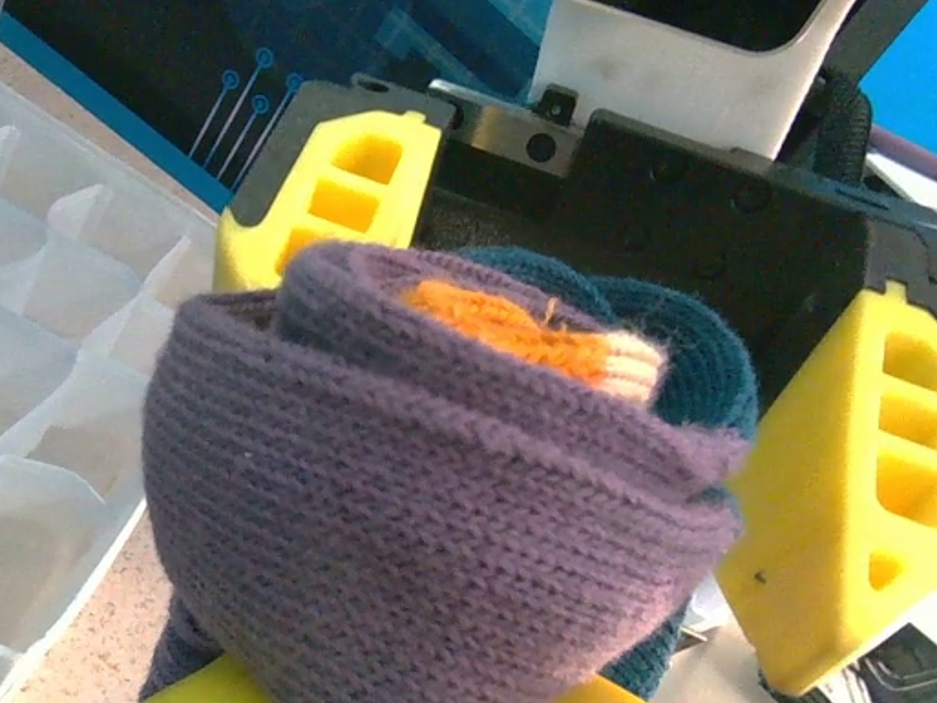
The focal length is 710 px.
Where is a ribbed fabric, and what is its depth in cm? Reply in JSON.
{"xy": [426, 530], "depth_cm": 5.4}
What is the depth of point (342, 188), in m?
0.11
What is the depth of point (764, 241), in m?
0.14
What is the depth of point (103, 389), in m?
0.41
